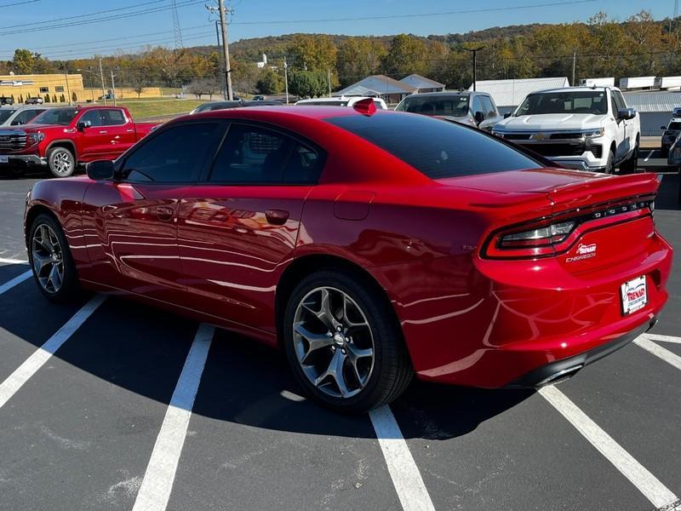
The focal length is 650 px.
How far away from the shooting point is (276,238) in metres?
3.48

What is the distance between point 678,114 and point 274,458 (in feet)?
51.7

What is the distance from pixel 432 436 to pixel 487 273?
98cm

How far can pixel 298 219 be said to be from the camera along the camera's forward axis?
336 centimetres

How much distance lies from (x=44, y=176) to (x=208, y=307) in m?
15.6

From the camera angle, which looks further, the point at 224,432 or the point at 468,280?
the point at 224,432

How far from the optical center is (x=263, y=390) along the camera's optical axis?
3.78m

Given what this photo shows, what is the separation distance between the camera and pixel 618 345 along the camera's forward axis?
307 centimetres

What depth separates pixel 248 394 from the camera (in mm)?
3723

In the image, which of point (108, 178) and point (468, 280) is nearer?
point (468, 280)

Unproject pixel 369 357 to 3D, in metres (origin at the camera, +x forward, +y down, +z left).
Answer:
(3.27, 0.51, -0.15)

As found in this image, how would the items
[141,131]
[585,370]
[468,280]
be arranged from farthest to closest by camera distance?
1. [141,131]
2. [585,370]
3. [468,280]

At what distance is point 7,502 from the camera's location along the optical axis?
2.74m

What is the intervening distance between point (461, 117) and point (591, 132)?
4.81 m

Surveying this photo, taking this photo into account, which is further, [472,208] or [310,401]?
[310,401]

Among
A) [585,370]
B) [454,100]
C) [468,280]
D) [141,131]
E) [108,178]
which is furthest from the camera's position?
[141,131]

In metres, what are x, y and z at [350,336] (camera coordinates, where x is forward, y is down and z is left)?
(3.35, 0.42, -0.05)

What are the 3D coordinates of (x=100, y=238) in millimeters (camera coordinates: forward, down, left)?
(4754, -121, 1749)

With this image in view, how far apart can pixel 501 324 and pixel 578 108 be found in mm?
10108

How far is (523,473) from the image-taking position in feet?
9.39

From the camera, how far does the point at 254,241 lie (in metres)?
3.60

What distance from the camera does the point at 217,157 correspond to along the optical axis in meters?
4.06

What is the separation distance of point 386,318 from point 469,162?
3.54 ft
